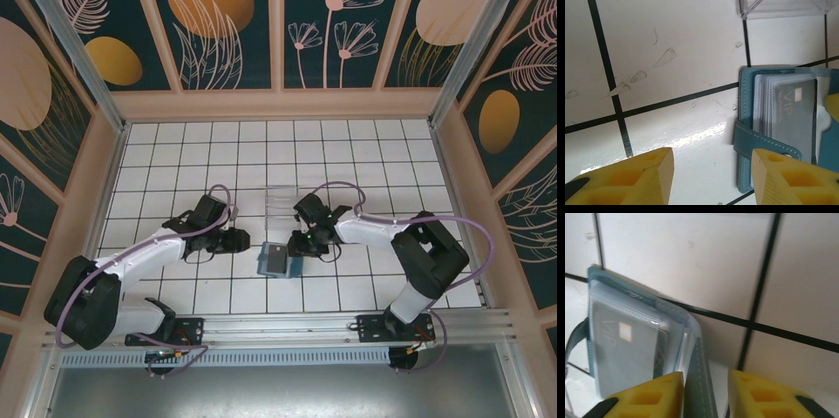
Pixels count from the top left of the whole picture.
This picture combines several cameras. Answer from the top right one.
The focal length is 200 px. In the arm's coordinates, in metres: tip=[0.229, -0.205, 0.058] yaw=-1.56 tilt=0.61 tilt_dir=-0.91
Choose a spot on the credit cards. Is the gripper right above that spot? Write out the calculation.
Credit cards: pixel (786, 114)
Spot straight below the gripper: (676, 127)
Error right in the image: about 0.091 m
Error up in the image: about 0.002 m
Image right, in the arm's axes = (cos(yaw), sin(yaw)) = (cos(-1.56), sin(-1.56)) = (0.011, -1.000)
Image up, in the arm's axes = (-sin(yaw), cos(yaw)) = (1.000, 0.011)
Move = error right * image right + error up * image up = 0.091 * (0.011, -1.000) + 0.002 * (1.000, 0.011) = (0.003, -0.091) m
Target = tip + move = (0.229, -0.205) + (0.003, -0.091) = (0.232, -0.296) m
Distance to move = sqrt(0.003^2 + (-0.091)^2) = 0.091 m
Lined up (within 0.02 m)? 0.091 >= 0.02, so no
